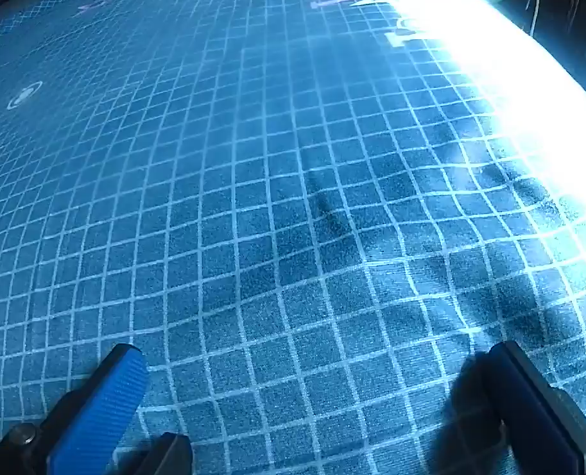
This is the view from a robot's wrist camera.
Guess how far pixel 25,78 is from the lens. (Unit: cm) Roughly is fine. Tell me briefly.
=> Its depth is about 30 cm.
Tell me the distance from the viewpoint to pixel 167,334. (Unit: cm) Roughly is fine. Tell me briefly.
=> Roughly 12 cm from the viewpoint.
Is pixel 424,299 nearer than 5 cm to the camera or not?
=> no
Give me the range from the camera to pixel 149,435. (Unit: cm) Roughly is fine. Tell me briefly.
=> The camera is 10 cm from pixel 149,435.
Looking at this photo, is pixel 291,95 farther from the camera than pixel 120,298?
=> yes
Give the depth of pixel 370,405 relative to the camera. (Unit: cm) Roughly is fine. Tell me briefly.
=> It's roughly 10 cm from the lens.
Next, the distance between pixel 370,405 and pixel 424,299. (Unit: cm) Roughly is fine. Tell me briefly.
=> ~4 cm
